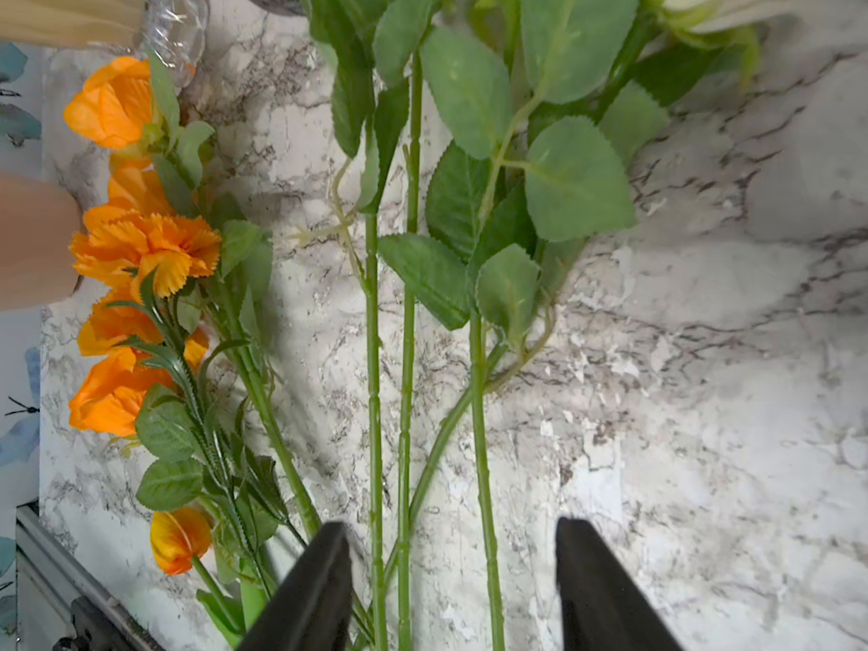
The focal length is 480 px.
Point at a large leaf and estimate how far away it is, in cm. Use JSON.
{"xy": [431, 272], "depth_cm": 18.8}
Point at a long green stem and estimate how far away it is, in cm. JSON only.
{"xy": [370, 219], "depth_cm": 20.1}
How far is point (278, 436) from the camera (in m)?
0.258
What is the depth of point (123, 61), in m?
0.313
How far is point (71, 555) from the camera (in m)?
0.492
